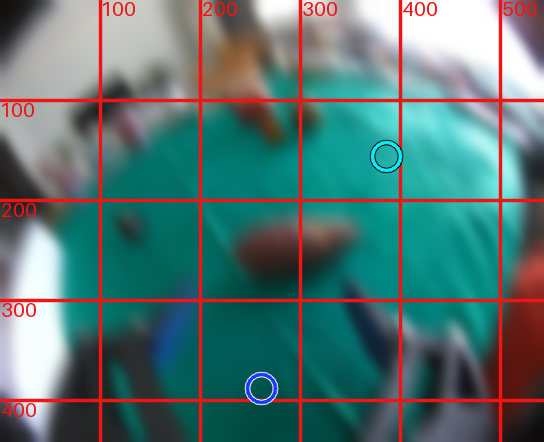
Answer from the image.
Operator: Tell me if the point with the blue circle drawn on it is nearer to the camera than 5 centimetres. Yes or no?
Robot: No.
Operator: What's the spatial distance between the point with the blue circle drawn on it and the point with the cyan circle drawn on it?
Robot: 25.0 centimetres.
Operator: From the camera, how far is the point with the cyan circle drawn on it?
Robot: 20.3 centimetres.
